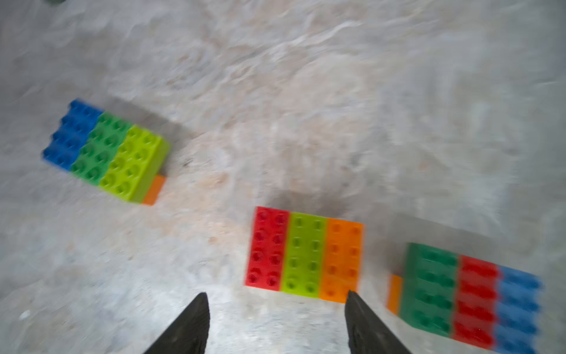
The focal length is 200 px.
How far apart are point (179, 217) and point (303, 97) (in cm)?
19.3

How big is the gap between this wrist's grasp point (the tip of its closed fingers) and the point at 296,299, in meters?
0.122

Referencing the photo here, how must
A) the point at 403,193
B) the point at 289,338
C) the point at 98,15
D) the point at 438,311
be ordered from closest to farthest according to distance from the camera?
the point at 438,311
the point at 289,338
the point at 403,193
the point at 98,15

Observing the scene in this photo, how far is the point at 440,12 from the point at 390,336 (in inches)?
13.97

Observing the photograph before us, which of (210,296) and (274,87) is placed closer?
(210,296)

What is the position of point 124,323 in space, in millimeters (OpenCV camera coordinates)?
(-154, 131, 203)

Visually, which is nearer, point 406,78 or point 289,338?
point 289,338

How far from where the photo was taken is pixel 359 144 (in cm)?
22.7

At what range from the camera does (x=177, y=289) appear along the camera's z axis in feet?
0.677

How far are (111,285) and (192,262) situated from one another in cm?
8.9

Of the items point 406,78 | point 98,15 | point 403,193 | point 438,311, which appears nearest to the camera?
point 438,311

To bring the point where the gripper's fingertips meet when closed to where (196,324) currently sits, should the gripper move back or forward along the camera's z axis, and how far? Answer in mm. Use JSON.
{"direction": "back", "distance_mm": 19}

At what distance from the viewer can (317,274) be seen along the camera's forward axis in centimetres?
16.5

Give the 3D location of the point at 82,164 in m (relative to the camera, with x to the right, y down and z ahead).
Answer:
(-0.189, -0.021, 0.195)

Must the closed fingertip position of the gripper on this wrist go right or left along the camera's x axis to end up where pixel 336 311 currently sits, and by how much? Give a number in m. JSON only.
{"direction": "right", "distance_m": 0.061}

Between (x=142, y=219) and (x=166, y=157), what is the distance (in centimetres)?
6.9

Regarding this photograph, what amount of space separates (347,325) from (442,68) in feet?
0.965

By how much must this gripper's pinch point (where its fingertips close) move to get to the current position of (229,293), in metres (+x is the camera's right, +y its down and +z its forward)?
(-0.048, 0.051, 0.109)

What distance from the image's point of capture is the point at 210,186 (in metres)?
0.224

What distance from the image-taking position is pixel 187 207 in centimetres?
22.1

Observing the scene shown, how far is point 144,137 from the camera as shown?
19.5 cm

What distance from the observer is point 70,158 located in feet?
0.654

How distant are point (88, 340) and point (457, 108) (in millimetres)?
464

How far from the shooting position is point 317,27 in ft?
0.831

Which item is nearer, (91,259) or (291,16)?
(91,259)

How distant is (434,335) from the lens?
7.56 inches

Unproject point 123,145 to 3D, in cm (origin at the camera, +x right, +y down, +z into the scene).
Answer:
(-14.7, -3.7, 19.3)
